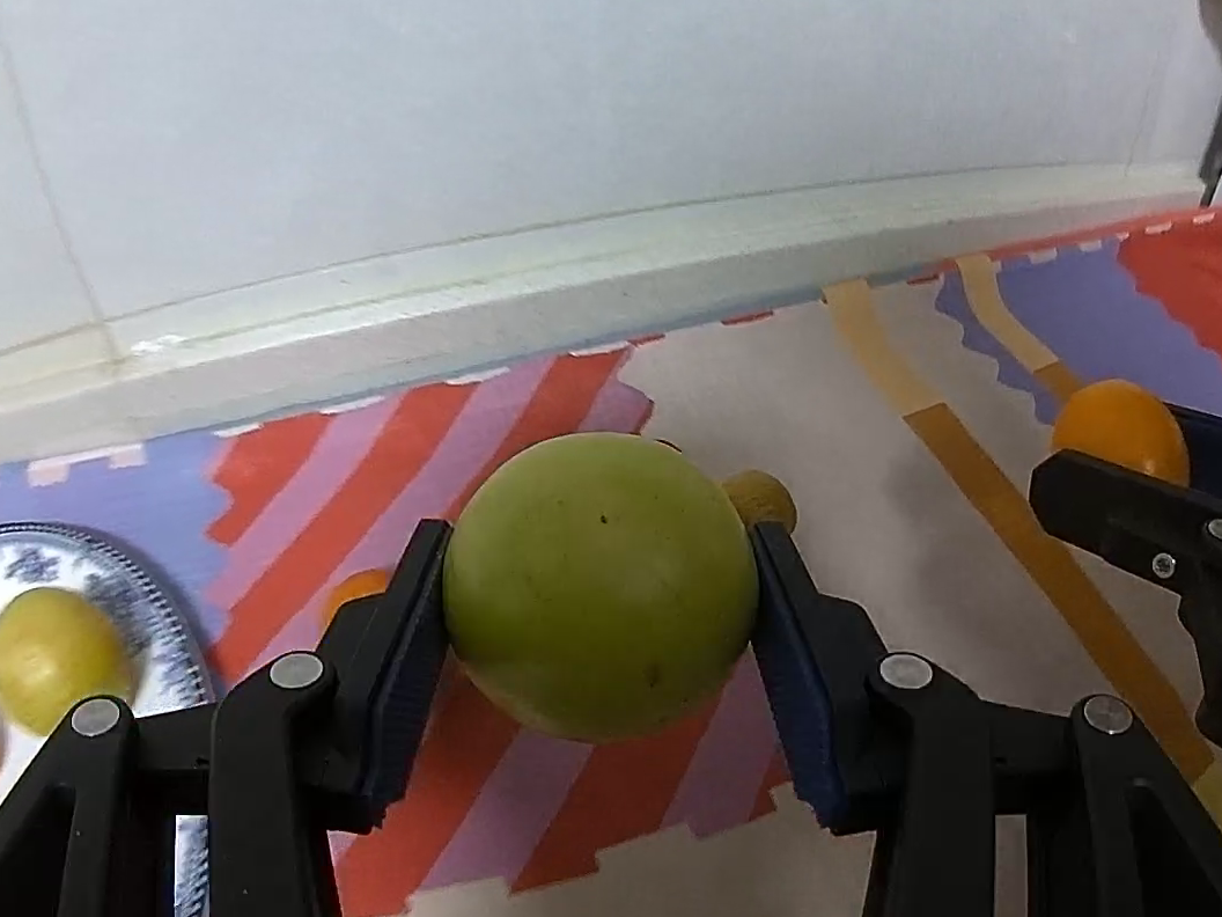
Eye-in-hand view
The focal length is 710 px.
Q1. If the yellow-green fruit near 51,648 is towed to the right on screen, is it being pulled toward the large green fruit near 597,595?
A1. Yes

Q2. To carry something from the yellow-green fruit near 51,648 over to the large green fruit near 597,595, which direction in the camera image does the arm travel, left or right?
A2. Right

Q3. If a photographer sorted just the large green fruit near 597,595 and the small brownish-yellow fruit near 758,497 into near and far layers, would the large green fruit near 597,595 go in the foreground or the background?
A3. The foreground

